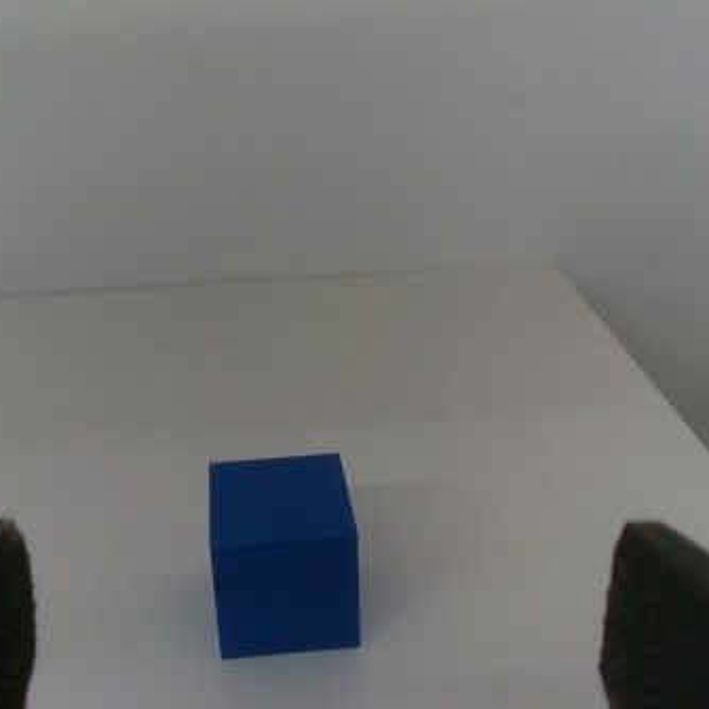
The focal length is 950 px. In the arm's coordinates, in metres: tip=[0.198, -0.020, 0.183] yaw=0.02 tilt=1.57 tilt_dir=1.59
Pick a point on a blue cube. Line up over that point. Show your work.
Blue cube: at (283, 551)
Going straight down, the gripper lands: below the picture
Gap right in the picture: about -0.011 m
Gap up in the picture: about 0.170 m
Picture right, in the arm's axes = (cos(yaw), sin(yaw)) = (cos(0.02), sin(0.02)) = (1.000, 0.020)
Picture up, in the arm's axes = (-sin(yaw), cos(yaw)) = (-0.020, 1.000)
Move = gap right * picture right + gap up * picture up = -0.011 * (1.000, 0.020) + 0.170 * (-0.020, 1.000) = (-0.014, 0.170) m
Goal = tip + move = (0.198, -0.020) + (-0.014, 0.170) = (0.184, 0.150) m
Length of the move = sqrt((-0.014)^2 + 0.170^2) = 0.171 m
Lined up before the move (within 0.02 m)? 0.171 >= 0.02, so no
